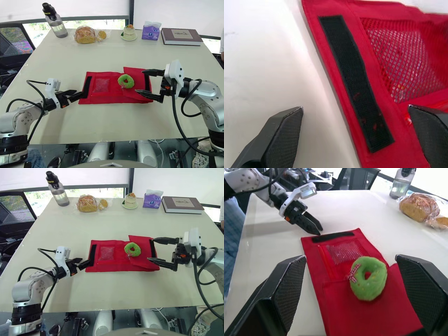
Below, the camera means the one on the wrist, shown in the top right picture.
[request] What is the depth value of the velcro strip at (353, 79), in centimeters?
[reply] 11.5 centimeters
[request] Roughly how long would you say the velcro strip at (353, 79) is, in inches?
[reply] 4.3 inches
